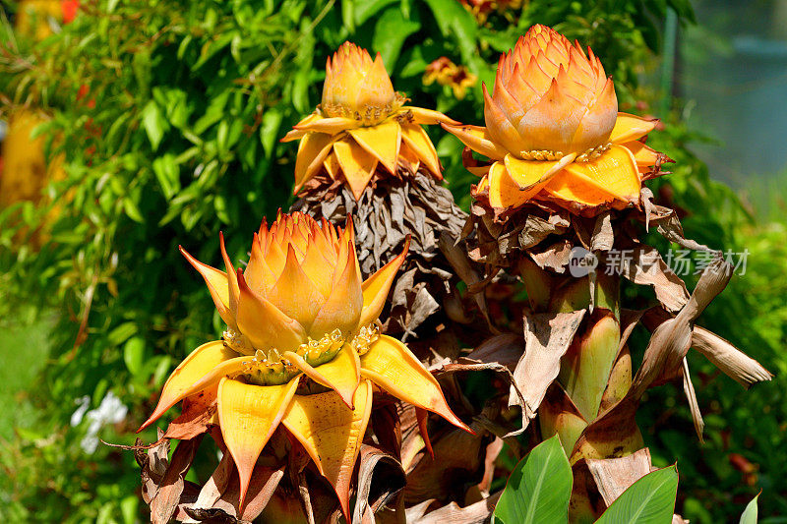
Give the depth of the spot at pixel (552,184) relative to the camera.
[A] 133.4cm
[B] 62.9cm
B

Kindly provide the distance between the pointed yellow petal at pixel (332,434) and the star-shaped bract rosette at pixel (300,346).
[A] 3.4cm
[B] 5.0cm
B

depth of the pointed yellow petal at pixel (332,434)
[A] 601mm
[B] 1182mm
A

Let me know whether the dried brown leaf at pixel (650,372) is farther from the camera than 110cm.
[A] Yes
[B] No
B

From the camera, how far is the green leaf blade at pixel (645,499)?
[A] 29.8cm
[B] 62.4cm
B

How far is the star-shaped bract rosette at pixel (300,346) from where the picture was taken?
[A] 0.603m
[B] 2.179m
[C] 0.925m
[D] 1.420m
A

